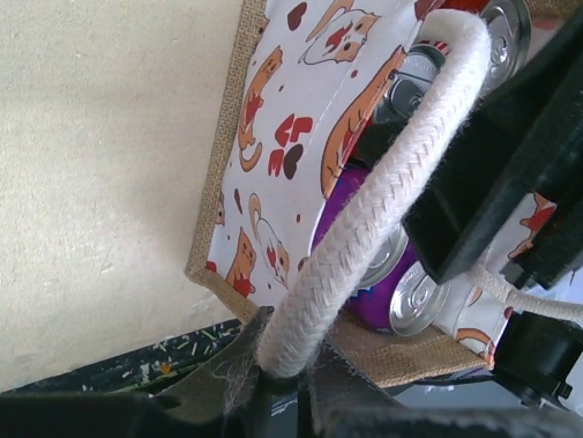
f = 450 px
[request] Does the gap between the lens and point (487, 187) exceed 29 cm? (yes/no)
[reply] no
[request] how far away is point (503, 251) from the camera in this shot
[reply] 26.1 cm
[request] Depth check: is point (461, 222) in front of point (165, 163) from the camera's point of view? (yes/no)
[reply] yes
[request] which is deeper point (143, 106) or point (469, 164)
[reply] point (143, 106)
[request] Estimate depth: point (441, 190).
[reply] 16.0 cm
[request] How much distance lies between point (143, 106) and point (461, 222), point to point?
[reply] 18.8 cm
